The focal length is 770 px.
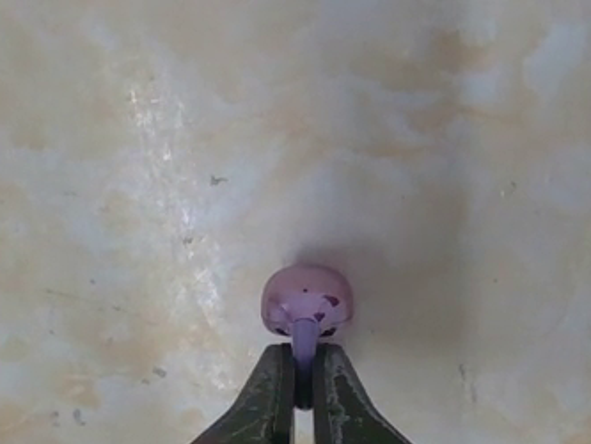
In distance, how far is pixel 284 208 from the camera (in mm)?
154

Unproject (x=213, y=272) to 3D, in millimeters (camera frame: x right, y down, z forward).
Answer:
(-17, 11, 163)

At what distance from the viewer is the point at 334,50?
0.463ft

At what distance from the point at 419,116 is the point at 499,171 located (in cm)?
1.8

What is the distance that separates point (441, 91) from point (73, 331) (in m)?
0.101

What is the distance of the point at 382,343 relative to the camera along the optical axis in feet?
0.514

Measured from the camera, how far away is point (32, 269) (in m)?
0.178

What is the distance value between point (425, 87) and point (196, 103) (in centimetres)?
4.5

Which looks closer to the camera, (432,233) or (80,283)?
(432,233)

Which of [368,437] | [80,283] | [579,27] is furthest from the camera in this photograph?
[80,283]

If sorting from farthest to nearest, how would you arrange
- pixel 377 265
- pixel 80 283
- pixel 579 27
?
pixel 80 283
pixel 377 265
pixel 579 27

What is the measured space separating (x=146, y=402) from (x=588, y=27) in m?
0.124

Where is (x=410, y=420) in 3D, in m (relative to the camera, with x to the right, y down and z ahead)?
(0.025, 0.042, 0.160)

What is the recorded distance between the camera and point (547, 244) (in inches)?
5.52

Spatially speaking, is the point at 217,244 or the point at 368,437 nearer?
the point at 368,437

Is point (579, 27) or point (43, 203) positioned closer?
point (579, 27)

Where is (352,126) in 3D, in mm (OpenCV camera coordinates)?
(11, -18, 145)

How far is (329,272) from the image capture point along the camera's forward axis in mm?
152

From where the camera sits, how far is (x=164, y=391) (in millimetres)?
178

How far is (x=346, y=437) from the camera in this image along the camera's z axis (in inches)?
3.76

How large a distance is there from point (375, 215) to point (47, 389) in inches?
3.76

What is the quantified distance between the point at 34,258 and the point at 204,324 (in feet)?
0.140

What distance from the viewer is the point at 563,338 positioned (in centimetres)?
14.5
